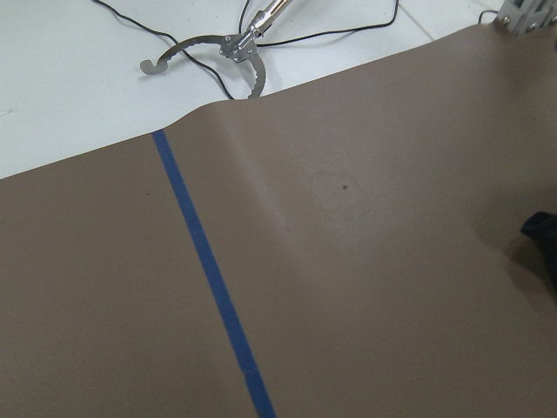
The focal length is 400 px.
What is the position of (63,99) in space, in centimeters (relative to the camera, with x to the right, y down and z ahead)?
(-26.6, -13.8, 50.1)

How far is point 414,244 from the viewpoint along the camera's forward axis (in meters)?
0.30

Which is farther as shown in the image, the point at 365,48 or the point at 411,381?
the point at 365,48

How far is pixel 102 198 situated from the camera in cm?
31.1

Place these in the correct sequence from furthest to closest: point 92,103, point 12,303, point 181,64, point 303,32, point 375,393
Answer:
point 303,32 > point 181,64 > point 92,103 > point 12,303 > point 375,393

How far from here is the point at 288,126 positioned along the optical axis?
1.154ft

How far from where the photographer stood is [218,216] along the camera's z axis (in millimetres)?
306

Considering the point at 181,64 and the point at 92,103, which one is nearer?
the point at 92,103

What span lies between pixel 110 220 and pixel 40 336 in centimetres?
9.0

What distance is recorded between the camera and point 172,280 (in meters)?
0.28

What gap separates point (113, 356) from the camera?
256mm

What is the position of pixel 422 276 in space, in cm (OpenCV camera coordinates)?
(10.2, 4.6, 28.7)

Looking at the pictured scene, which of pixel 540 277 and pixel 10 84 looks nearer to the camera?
pixel 540 277

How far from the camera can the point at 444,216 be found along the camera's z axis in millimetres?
312

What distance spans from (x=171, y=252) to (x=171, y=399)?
0.10m

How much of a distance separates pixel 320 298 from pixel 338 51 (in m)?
0.40

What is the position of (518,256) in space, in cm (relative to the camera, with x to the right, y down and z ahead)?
(17.5, 3.3, 29.5)

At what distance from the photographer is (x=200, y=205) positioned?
0.31 m

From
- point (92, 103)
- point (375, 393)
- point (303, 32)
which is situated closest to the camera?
point (375, 393)

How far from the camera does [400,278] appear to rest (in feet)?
0.94

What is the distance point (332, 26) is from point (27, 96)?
419 millimetres

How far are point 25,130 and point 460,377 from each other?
509 millimetres

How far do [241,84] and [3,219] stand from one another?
1.047ft
